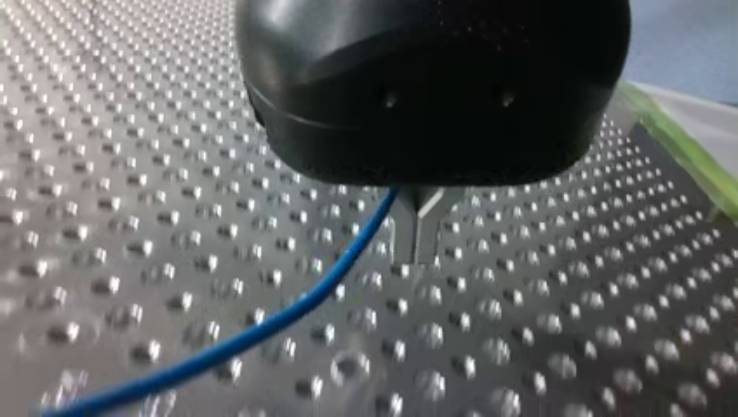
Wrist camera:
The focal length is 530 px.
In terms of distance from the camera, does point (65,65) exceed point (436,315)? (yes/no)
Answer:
Yes
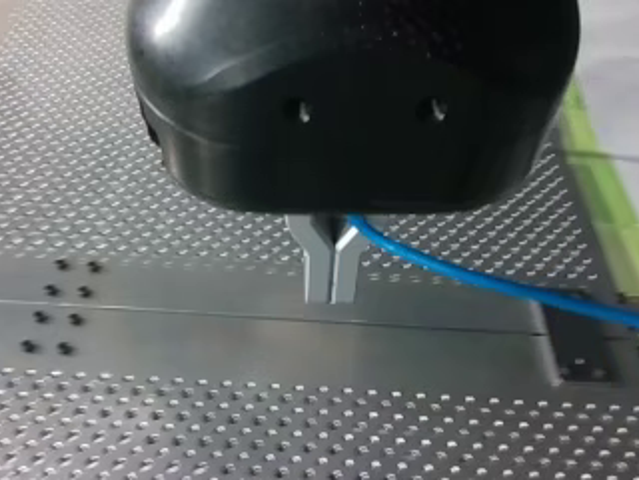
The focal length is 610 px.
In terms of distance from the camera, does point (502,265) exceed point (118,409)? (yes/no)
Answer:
Yes
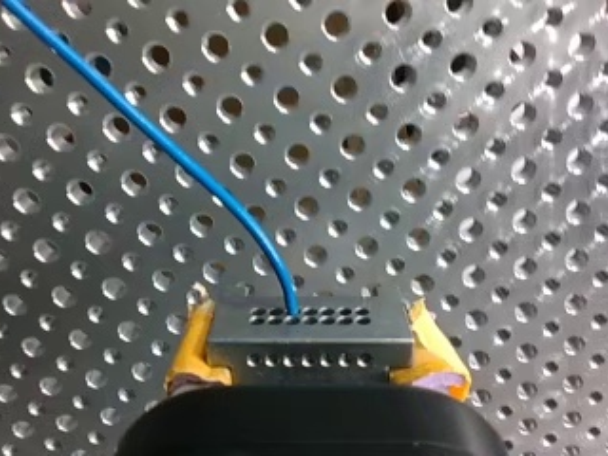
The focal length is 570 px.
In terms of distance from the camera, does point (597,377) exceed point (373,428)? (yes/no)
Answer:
Yes
